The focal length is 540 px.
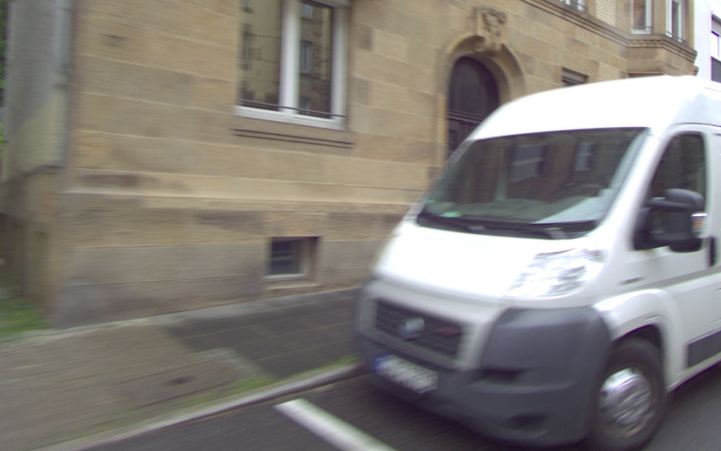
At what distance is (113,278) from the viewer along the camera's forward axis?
19.5 ft

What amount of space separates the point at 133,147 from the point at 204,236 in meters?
1.22

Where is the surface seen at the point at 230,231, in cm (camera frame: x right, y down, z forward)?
(-156, 6, 666)

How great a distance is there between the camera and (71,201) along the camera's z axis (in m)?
5.66

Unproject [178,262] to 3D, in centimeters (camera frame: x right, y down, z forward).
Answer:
(-205, 39, 632)

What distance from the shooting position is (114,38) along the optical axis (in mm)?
5847

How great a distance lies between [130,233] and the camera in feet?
19.7

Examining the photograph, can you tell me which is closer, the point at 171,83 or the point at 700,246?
the point at 700,246

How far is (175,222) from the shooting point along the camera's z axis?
6269 millimetres

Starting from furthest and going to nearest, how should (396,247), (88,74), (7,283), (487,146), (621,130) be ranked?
(7,283) → (88,74) → (487,146) → (396,247) → (621,130)

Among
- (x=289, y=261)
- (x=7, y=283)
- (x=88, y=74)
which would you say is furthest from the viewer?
(x=7, y=283)

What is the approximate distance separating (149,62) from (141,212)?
5.26ft

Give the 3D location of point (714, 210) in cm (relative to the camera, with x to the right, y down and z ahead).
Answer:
(249, -10, 363)

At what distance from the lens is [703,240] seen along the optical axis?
354 cm

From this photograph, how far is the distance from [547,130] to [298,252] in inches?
176

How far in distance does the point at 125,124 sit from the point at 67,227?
1188 mm

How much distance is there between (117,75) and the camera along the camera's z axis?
5892mm

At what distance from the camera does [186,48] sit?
6294 mm

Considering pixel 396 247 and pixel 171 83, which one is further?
pixel 171 83

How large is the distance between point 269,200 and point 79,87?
2.40 metres

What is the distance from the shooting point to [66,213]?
564 centimetres

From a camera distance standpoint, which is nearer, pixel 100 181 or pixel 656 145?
pixel 656 145

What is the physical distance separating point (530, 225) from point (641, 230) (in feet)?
2.17
